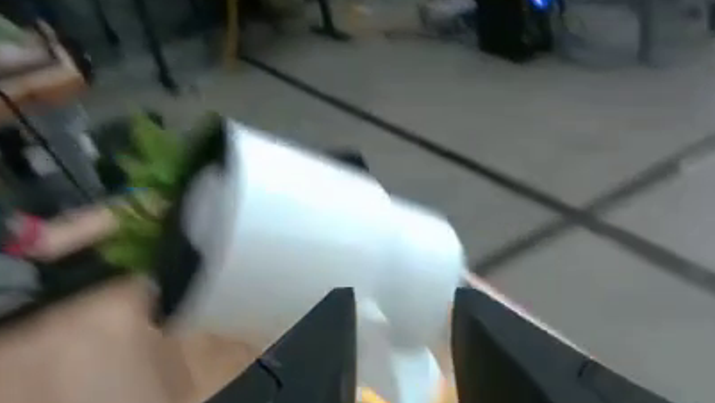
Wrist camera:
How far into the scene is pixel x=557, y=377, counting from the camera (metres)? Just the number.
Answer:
0.07
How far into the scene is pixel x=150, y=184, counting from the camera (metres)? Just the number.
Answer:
0.40
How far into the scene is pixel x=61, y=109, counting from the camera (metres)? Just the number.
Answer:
1.55
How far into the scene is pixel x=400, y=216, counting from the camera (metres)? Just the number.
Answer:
0.31
